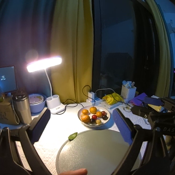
**Question:** Depth-wise, how much farther is the point at (21, 71) than the point at (52, 59) (mm)? Roughly is fine. Use a full sentence.
**Answer:** With the point at (52, 59) set to zero depth, the point at (21, 71) sits at 97 mm.

**Question:** I want to know how far the point at (79, 41) is from the point at (21, 71). Give it in mm. Roughly is fine. Use a full sentence.
**Answer:** As the crow flies, the point at (79, 41) to the point at (21, 71) is 414 mm.

**Question:** How far into the scene is the point at (39, 33), counting from the camera (mm)? Roughly is fine. Use a full sentence.
**Answer:** The z-distance from the camera to the point at (39, 33) is 308 mm.

**Question:** Could you work out the distance between the point at (52, 59) and the point at (83, 83) (mm)? Roughly is fine. Use a full sentence.
**Answer:** The point at (52, 59) and the point at (83, 83) are 295 mm apart.

**Question:** At what distance from the camera does the point at (123, 120) appear (mm)? Roughly is fine. Use a full sentence.
**Answer:** The camera sees the point at (123, 120) at a depth of 84 mm.

